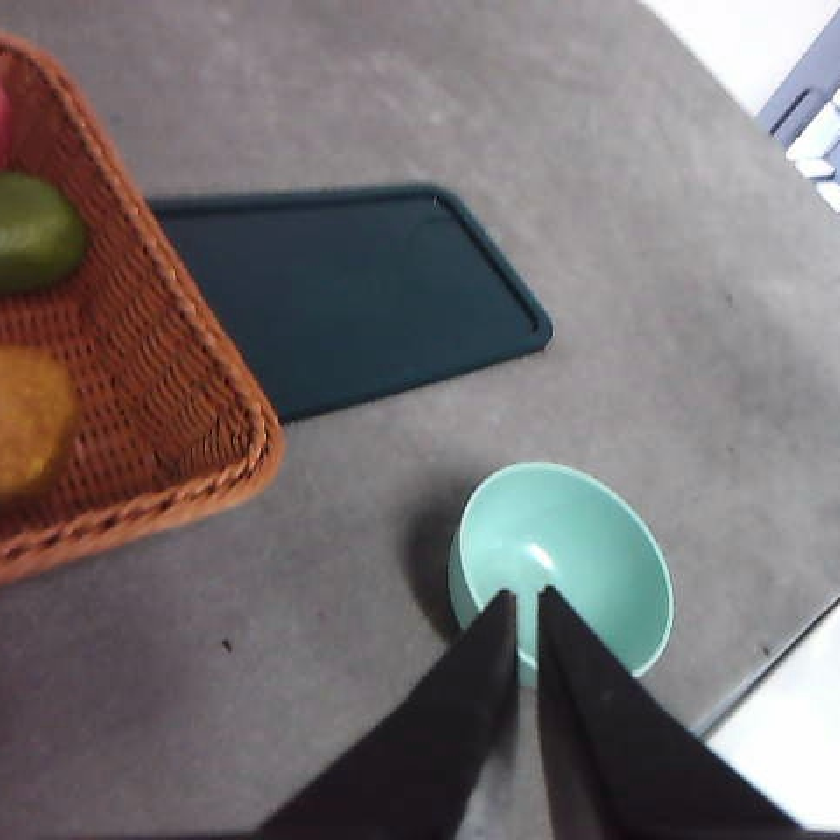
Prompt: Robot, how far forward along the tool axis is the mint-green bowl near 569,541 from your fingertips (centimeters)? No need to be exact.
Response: About 29 centimeters.

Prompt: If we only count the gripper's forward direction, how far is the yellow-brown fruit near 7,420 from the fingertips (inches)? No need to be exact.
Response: Estimated 7 inches.

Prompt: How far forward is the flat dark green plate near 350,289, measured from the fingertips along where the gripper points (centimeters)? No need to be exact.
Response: Estimated 40 centimeters.

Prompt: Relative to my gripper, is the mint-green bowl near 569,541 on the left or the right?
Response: Right, as far as I can tell.

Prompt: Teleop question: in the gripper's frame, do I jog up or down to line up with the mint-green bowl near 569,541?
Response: Go down.

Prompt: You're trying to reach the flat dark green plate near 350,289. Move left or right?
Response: Left for the flat dark green plate near 350,289.

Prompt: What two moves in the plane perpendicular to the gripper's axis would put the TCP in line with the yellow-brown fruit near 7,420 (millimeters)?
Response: Shift 198 millimeters to the left and 35 millimeters down.

